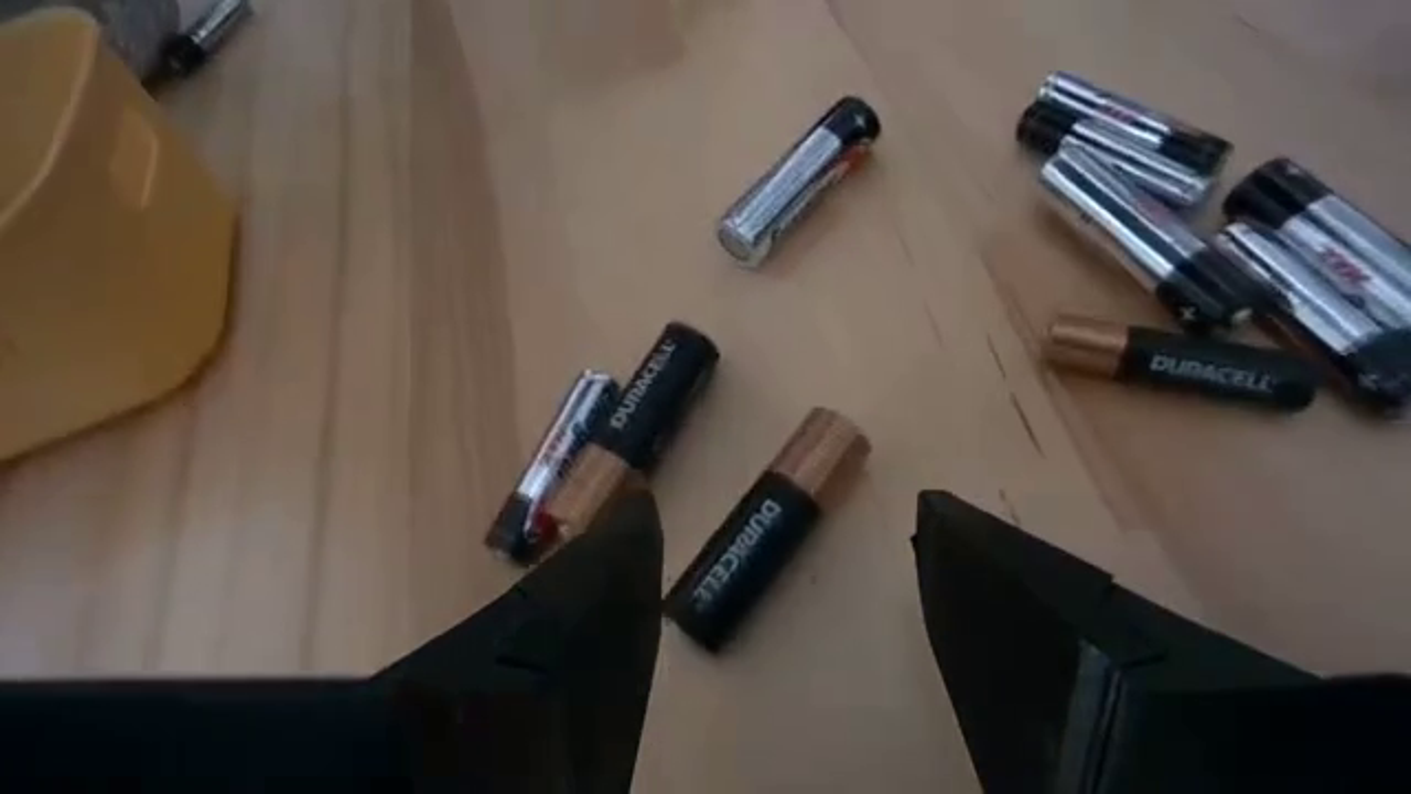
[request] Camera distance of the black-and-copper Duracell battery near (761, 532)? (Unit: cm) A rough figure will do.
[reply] 12 cm from the camera.
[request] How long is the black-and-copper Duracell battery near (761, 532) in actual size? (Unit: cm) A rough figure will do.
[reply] About 5 cm.
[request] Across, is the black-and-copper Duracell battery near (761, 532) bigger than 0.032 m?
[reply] no
